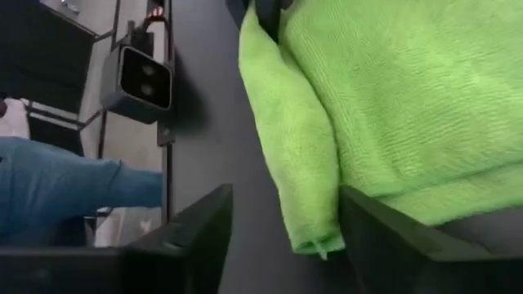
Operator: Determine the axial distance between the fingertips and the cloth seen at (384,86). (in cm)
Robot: 3.2 cm
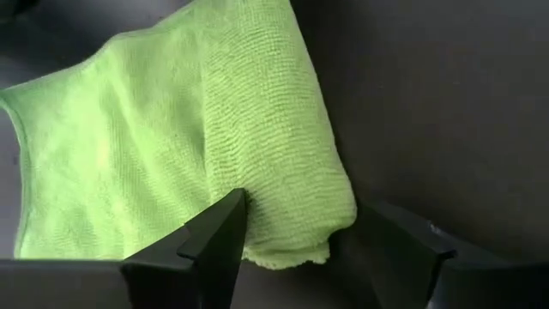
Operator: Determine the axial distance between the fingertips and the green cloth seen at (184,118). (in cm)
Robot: 4.1 cm
